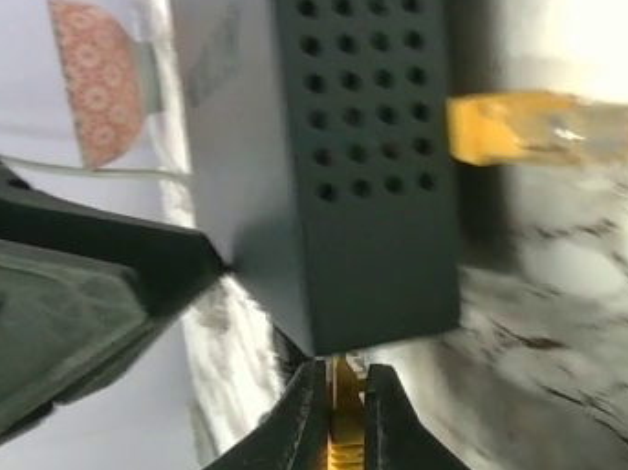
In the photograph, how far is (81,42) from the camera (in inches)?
18.18

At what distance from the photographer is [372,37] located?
0.325 ft

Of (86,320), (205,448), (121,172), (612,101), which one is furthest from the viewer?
(205,448)

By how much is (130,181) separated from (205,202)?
1.484ft

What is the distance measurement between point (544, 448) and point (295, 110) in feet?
0.232

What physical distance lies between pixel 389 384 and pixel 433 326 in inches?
1.04

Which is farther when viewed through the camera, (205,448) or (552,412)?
(205,448)

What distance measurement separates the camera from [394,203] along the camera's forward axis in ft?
0.328

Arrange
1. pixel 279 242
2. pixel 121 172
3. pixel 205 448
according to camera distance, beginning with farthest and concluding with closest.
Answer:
pixel 205 448
pixel 121 172
pixel 279 242

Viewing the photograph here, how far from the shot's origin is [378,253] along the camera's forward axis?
0.330 feet

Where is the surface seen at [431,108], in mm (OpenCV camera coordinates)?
(16, -17, 100)

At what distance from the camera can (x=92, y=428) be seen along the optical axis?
2.309 ft

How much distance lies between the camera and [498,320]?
0.126m

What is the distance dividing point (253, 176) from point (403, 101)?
36 millimetres

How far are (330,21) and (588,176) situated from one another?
41 millimetres

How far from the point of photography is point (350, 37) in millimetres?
98

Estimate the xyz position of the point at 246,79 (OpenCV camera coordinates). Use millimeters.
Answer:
(-11, -25, 118)

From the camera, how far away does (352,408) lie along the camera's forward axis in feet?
0.391

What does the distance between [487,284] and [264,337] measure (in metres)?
0.209

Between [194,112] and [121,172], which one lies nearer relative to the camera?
[194,112]

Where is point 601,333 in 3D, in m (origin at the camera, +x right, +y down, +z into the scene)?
(0.041, 0.014, 0.100)

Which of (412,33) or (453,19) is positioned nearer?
(412,33)

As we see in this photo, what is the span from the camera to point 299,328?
0.106 m
